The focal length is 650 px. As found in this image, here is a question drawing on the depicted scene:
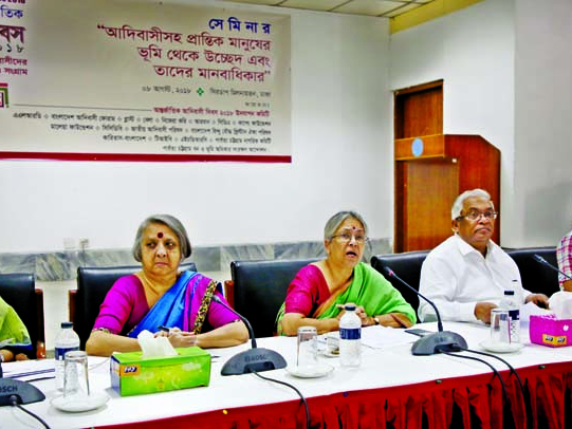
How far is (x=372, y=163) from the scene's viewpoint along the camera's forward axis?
4792mm

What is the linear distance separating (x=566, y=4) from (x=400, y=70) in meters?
1.15

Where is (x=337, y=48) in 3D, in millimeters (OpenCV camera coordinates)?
(364, -1173, 4627)

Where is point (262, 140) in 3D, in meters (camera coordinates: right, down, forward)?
(-0.16, -0.50, 4.42)

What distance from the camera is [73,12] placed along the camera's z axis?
386cm

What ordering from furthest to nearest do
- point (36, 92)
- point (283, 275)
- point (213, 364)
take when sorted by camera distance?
1. point (36, 92)
2. point (283, 275)
3. point (213, 364)

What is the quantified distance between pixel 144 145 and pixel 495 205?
7.17 ft

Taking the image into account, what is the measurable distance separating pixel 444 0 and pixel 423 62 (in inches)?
16.7

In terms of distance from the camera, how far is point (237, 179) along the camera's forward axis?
14.3 feet

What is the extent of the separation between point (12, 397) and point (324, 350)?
3.23 feet

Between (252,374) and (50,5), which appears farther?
(50,5)

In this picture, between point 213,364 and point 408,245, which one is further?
point 408,245

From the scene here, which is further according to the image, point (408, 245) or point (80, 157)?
point (408, 245)

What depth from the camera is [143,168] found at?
4.08 metres

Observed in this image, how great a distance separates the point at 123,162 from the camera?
13.2 ft

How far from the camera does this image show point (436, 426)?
182cm

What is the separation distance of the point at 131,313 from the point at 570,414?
59.4 inches

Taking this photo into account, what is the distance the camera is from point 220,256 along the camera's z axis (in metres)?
4.28

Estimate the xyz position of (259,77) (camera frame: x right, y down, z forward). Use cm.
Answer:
(-18, -92, 439)

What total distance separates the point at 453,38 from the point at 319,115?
1003 mm

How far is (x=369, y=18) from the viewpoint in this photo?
15.5 ft

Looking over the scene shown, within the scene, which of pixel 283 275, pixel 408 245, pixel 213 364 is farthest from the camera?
pixel 408 245

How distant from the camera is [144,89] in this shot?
13.3ft
